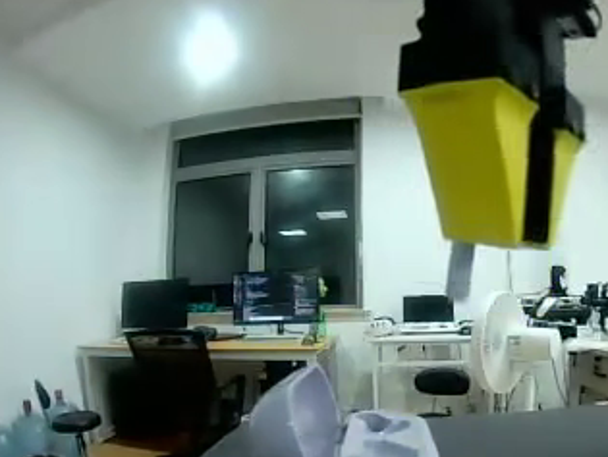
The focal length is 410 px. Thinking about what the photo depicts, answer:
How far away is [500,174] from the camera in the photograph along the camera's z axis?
0.076m

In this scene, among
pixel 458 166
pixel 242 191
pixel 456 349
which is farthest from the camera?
pixel 242 191

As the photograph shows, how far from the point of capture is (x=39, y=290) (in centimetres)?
215.1

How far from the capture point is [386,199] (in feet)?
9.516

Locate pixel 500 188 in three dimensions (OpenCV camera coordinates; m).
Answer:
(0.040, -0.010, 0.077)

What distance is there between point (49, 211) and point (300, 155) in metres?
1.932

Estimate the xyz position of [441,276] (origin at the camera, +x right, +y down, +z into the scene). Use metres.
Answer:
(0.945, 0.320, 2.688)

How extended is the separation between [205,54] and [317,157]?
1.233 m

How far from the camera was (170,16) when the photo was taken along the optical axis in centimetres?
199.1

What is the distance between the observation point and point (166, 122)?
10.883 ft

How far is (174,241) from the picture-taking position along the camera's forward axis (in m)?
3.424

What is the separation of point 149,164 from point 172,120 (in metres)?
0.456

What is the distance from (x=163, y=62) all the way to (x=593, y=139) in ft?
10.150

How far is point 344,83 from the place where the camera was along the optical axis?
9.357ft

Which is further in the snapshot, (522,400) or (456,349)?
(456,349)

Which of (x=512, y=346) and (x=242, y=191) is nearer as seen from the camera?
(x=512, y=346)

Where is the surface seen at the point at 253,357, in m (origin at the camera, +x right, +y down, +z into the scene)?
(-0.272, 0.653, 2.017)

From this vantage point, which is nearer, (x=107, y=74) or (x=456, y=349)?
(x=456, y=349)

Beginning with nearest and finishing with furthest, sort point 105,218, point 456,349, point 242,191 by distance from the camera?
1. point 456,349
2. point 105,218
3. point 242,191

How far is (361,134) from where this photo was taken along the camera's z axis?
120.17 inches

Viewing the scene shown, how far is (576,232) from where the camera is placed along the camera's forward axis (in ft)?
7.937

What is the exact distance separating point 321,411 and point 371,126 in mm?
3103

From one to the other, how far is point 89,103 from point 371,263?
2.489m
